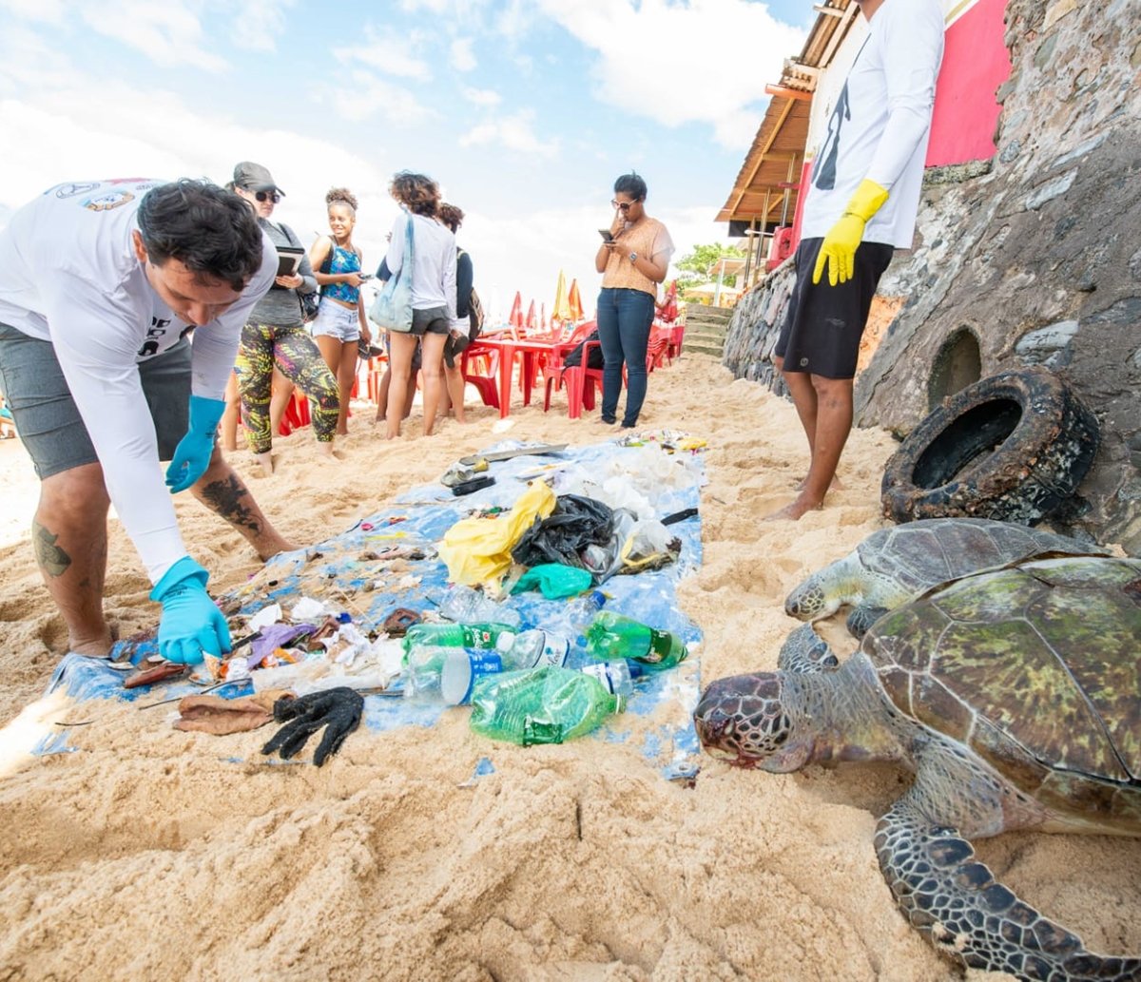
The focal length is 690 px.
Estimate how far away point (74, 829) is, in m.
0.98
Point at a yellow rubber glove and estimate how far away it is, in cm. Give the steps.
Pixel: (849, 234)
Edges: (818, 281), (875, 182)
Size in the image = √((875 - 818)² + (281 - 182)²) = 114 px
Real size ≈ 28.2 cm
Distance from the camera = focal length · real size / size in the image = 690 · 28.2 / 114 = 170.7 cm
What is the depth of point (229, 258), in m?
1.21
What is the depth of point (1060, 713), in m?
0.93
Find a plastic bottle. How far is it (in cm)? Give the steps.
Pixel: (540, 705)
Edges: (472, 708), (624, 702)
Size in the image = √((624 - 472)² + (708 - 702)²) = 152 px
Real size ≈ 26.1 cm
Distance from the camera = focal length · real size / size in the image = 690 · 26.1 / 152 = 118.5 cm
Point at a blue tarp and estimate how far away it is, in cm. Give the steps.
Pixel: (429, 583)
Edges: (59, 665), (675, 601)
Size in the image = √((675 - 59)² + (665 - 601)²) = 619 px
Real size ≈ 148.8 cm
Distance from the camera = focal length · real size / size in the image = 690 · 148.8 / 619 = 165.9 cm
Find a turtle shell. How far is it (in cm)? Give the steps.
Pixel: (954, 549)
Edges: (860, 557), (1093, 546)
Size in the image = √((1093 - 860)² + (557 - 546)²) = 233 px
Real size ≈ 45.3 cm
Distance from the camera = focal length · real size / size in the image = 690 · 45.3 / 233 = 134.2 cm
